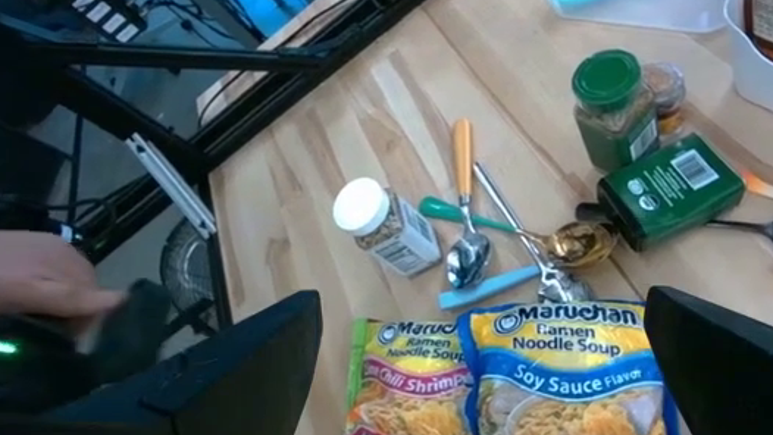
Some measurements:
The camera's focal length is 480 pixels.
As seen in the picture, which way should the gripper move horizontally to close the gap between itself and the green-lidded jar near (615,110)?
right
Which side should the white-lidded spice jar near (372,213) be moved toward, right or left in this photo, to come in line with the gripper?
right
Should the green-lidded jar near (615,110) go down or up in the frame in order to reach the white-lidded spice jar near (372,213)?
down
